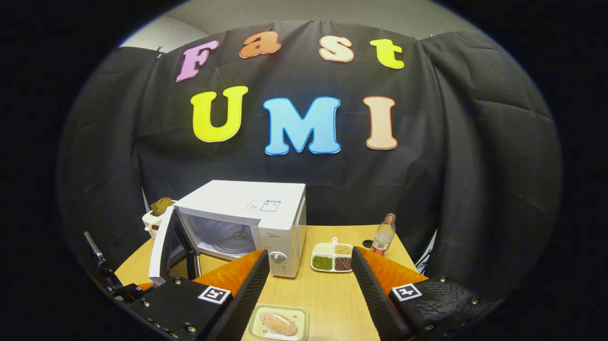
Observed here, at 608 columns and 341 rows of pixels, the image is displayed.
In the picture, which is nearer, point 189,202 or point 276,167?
point 189,202

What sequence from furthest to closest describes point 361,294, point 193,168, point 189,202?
point 193,168 → point 189,202 → point 361,294

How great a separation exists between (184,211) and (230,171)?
320 millimetres

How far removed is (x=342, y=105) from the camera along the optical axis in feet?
2.05

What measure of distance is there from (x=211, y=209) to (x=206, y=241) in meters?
0.20

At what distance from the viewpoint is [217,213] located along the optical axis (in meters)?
0.37

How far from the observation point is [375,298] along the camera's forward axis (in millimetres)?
62

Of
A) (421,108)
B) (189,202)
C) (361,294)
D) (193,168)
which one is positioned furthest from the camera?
(193,168)

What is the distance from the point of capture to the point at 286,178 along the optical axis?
694 millimetres

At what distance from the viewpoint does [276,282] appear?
0.37 meters

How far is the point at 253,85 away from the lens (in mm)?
605

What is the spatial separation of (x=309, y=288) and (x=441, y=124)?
81.7 centimetres

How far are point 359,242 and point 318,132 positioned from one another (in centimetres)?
51.0

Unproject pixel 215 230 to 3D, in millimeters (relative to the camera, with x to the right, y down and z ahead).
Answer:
(-330, 246, 524)

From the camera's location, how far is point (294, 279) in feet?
1.27

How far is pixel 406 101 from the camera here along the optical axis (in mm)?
585

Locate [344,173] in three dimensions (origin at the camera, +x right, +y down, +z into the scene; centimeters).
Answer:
(16.5, 1.3, 68.1)

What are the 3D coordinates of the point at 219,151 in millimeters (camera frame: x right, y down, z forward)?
(-368, -98, 664)

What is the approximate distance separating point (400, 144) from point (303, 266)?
651 millimetres

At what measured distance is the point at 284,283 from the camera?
0.37 metres

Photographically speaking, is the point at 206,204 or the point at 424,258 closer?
the point at 206,204

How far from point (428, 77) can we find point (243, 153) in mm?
922

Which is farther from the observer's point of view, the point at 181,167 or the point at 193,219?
the point at 181,167
